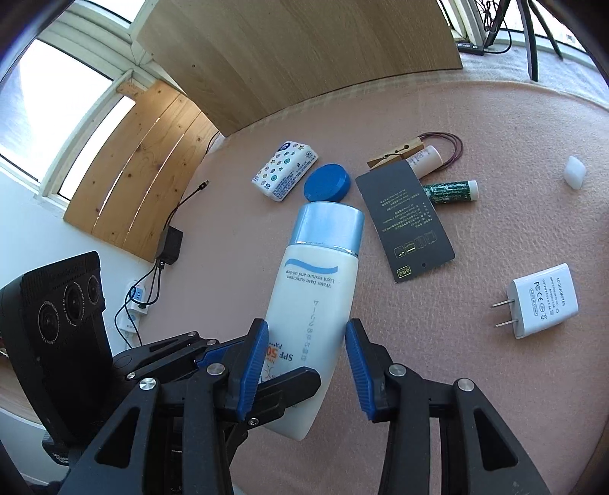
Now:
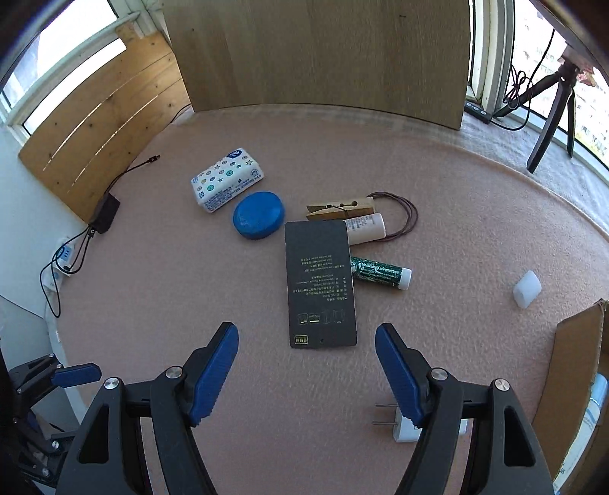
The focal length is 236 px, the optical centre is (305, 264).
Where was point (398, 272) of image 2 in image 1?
[465, 184]
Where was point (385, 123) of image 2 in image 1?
[401, 84]
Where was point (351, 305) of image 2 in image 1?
[438, 224]
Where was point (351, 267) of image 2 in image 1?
[425, 193]
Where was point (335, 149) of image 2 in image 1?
[370, 116]
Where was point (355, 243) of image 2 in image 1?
[420, 177]
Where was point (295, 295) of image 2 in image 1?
[386, 233]
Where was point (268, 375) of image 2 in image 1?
[381, 318]
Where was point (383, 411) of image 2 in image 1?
[500, 313]
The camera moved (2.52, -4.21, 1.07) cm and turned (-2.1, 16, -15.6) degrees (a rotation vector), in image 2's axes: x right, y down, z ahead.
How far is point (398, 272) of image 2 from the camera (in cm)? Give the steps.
Match in image 1: (465, 184)
Lens distortion: too large to triangulate
Estimated depth ≈ 15.5 cm
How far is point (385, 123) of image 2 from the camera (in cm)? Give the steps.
Match in image 1: (401, 84)
Lens distortion: too large to triangulate
Estimated depth ≈ 25.5 cm
